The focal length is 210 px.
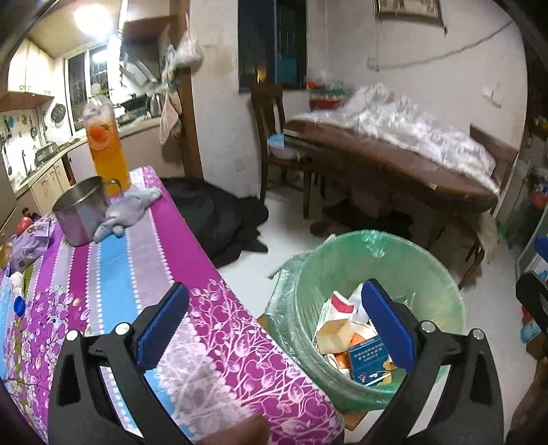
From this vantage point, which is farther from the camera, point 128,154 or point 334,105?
point 334,105

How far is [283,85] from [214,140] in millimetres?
849

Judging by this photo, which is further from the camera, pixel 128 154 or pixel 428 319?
pixel 128 154

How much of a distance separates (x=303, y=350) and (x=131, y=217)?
0.362 meters

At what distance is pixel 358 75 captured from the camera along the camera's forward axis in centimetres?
142.7

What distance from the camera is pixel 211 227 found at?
1232 millimetres

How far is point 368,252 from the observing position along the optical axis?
316 millimetres

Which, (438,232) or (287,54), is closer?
(438,232)

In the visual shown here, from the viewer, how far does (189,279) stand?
248mm

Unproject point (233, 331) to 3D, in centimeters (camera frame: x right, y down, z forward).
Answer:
(-4.5, 10.9, 19.6)

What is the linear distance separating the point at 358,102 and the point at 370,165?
1.157 meters

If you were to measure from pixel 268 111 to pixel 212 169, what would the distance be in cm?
62.2

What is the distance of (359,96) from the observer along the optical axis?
1350 millimetres

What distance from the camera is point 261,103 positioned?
137.8 centimetres

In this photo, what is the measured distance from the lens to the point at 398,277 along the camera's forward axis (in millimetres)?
314

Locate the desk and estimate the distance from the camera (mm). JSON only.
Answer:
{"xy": [112, 260], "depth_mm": 261}

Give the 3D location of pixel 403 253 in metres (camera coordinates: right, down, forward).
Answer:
(0.211, 0.045, 0.299)

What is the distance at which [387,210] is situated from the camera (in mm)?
1110
